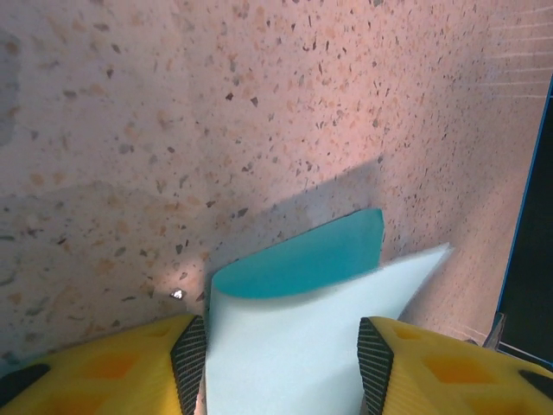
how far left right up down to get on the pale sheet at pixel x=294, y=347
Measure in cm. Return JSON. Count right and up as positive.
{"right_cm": 0.5, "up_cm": -3.5}

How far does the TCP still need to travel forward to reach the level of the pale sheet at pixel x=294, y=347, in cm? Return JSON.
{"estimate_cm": 2.4}

